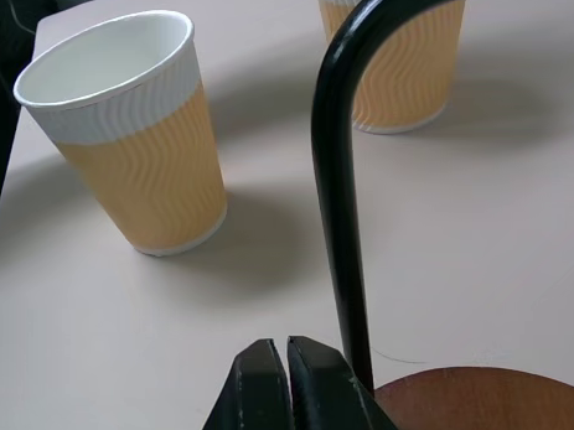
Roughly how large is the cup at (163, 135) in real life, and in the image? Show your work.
Physical size ≈ 10.7 cm
Opposite edges: (82, 32), (225, 214)
Size in pixels = sqrt((225 - 82)^2 + (214 - 32)^2) = 231 px
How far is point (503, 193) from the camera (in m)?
0.21
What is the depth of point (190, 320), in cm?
20.9
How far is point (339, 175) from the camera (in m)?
0.07
